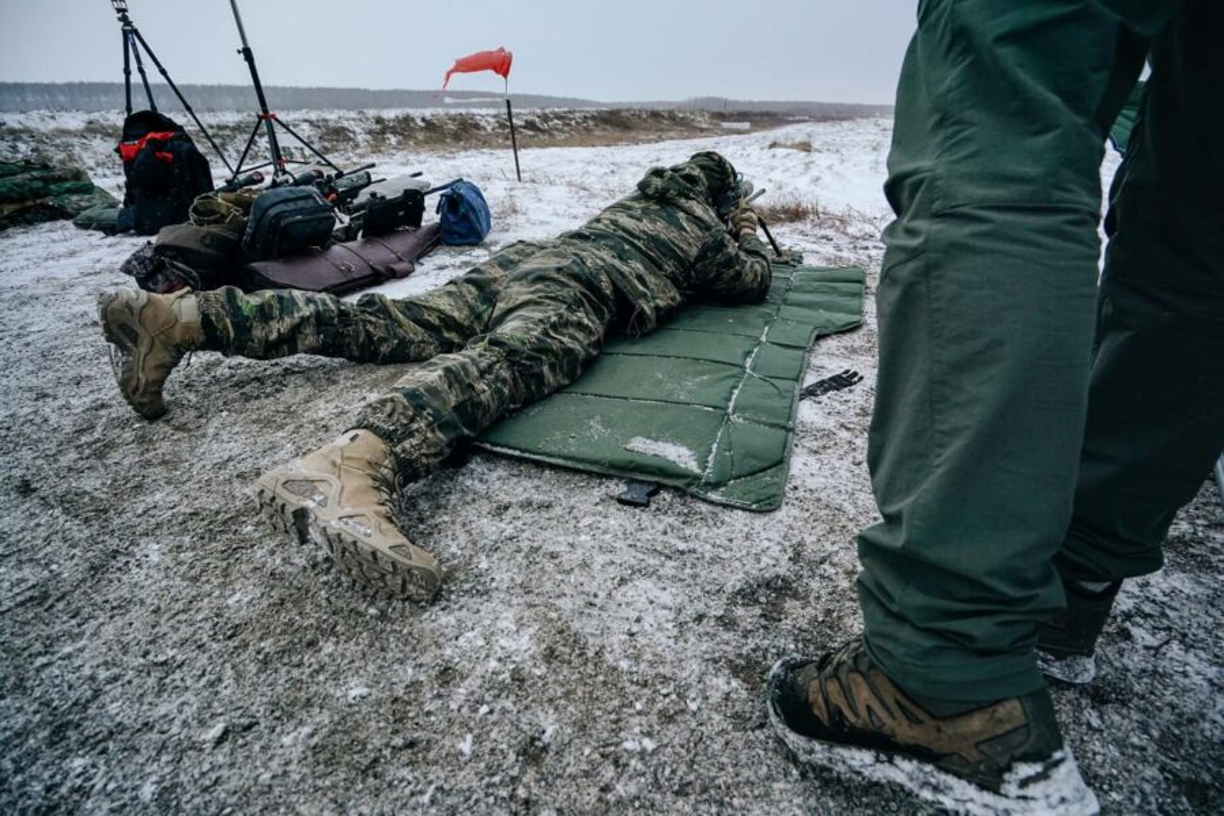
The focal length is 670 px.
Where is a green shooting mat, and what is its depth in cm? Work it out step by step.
Pixel: (695, 395)
Opposite edges: (480, 446), (861, 321)
Span in pixels = √((861 − 480)² + (446 − 321)²) = 401 px
Real span ≈ 81.0 cm
Depth = focal length × real span ÷ span in pixels = 670 × 81.0 ÷ 401 = 135.3 cm
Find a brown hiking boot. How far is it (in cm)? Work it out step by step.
Pixel: (351, 516)
Opposite edges: (297, 461), (433, 597)
Span in pixels = √((433 − 297)² + (597 − 461)²) = 192 px
Real span ≈ 26.9 cm
Depth = focal length × real span ÷ span in pixels = 670 × 26.9 ÷ 192 = 93.9 cm
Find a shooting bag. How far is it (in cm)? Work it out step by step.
Pixel: (346, 263)
Opposite edges: (241, 284), (437, 244)
Span in pixels = √((437 − 241)² + (284 − 244)²) = 200 px
Real span ≈ 62.4 cm
Depth = focal length × real span ÷ span in pixels = 670 × 62.4 ÷ 200 = 209.0 cm
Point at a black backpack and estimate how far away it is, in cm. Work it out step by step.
Pixel: (159, 172)
Opposite edges: (155, 112), (161, 227)
Span in pixels = √((161 − 155)² + (227 − 112)²) = 115 px
Real span ≈ 47.1 cm
Depth = focal length × real span ÷ span in pixels = 670 × 47.1 ÷ 115 = 274.4 cm
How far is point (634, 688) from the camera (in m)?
0.861
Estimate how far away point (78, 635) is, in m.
0.928
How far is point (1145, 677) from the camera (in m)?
0.852
